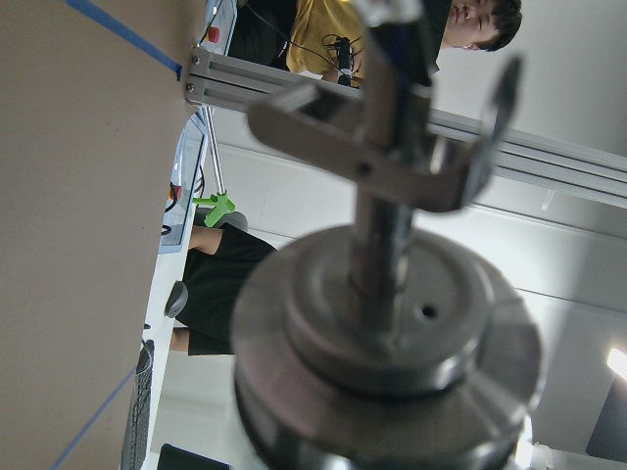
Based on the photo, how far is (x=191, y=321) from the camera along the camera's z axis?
1618mm

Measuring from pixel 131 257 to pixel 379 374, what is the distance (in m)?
0.448

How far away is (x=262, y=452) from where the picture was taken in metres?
0.138

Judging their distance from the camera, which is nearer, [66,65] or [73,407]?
[66,65]

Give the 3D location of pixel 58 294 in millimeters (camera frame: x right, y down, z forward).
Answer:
(-202, 48, 357)

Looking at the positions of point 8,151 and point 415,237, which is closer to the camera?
point 415,237

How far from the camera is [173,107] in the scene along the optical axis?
0.531 m

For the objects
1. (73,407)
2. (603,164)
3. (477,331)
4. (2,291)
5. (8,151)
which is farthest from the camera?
(603,164)

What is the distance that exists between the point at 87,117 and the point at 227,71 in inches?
9.67

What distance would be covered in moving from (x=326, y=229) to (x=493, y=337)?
0.067m

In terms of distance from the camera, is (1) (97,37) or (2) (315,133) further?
(1) (97,37)

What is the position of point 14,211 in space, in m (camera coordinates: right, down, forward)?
(-0.182, -0.013, 0.274)

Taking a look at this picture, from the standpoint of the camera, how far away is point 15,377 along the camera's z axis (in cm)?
31.8

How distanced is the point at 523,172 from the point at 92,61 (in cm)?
50.4

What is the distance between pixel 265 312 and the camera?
0.150 m

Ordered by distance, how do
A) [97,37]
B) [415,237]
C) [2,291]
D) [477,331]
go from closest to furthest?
[477,331] → [415,237] → [2,291] → [97,37]

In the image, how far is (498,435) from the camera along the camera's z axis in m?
0.119

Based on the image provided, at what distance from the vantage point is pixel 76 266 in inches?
14.85

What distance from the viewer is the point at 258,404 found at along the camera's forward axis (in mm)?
132

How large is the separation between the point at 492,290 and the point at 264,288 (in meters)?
0.077

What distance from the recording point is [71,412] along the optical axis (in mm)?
437

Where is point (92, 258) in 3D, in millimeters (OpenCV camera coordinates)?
(-199, 23, 405)
